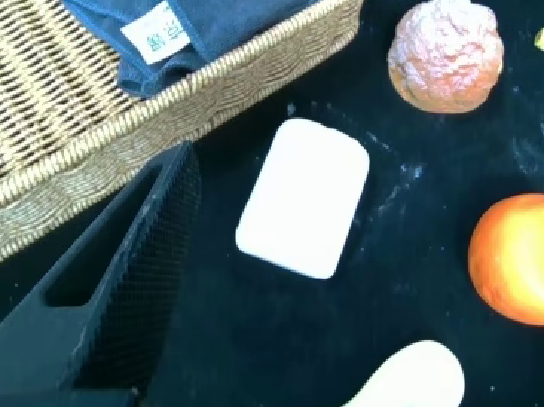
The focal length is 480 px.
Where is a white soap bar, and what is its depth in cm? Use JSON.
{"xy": [311, 180], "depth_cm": 27.6}
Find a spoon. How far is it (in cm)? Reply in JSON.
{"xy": [410, 392], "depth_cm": 26.3}
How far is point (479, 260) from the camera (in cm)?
27.1
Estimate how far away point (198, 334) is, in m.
0.26
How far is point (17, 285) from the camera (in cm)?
25.5
